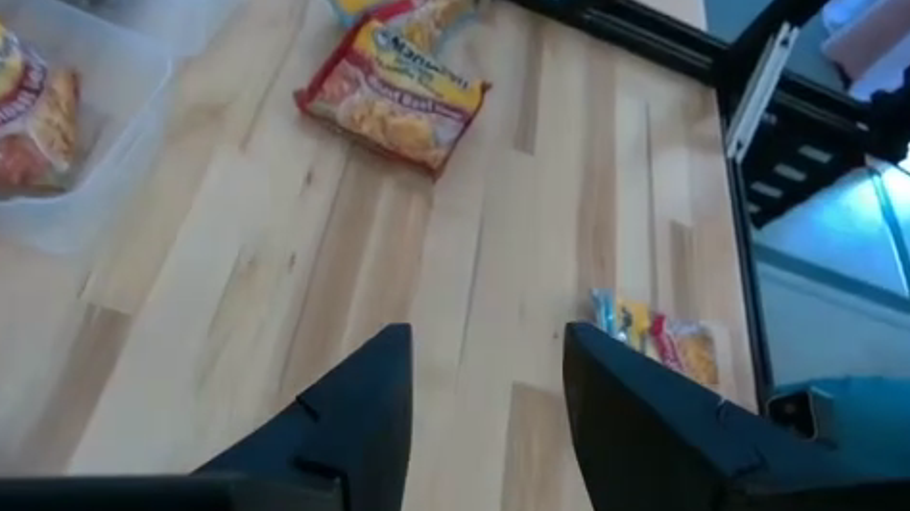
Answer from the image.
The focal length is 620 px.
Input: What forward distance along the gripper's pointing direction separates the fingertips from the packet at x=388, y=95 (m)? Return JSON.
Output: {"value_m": 0.438}
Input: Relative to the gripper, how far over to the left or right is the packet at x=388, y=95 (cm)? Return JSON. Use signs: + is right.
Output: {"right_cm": -4.7}
